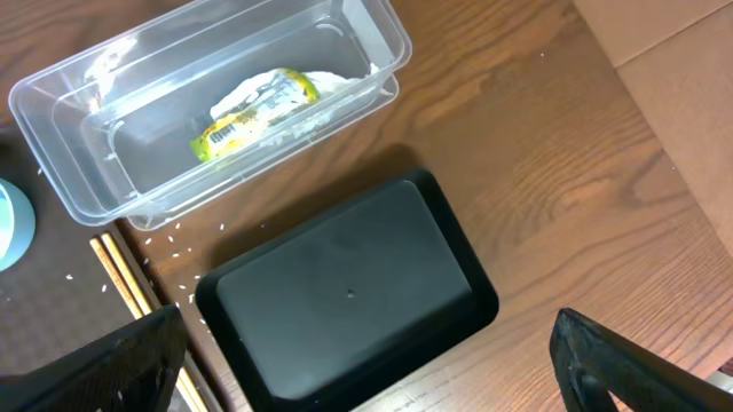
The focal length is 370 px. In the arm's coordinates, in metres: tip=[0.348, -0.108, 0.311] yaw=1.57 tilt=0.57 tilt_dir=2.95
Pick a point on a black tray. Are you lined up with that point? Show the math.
Black tray: pixel (341, 303)
Going straight down, the gripper lands at: (329, 273)
Error right in the image ≈ 0.014 m
Error up in the image ≈ -0.033 m
Image right, in the arm's axes = (cos(yaw), sin(yaw)) = (cos(1.57), sin(1.57)) = (0.001, 1.000)
Image up, in the arm's axes = (-sin(yaw), cos(yaw)) = (-1.000, 0.001)
Move = error right × image right + error up × image up = 0.014 × (0.001, 1.000) + (-0.033) × (-1.000, 0.001) = (0.033, 0.014) m
New position = tip + move = (0.348, -0.108) + (0.033, 0.014) = (0.381, -0.094) m
Distance to move = √(0.033² + 0.014²) = 0.036 m
Lined up (within 0.02 m)? 0.036 ≥ 0.02, so no
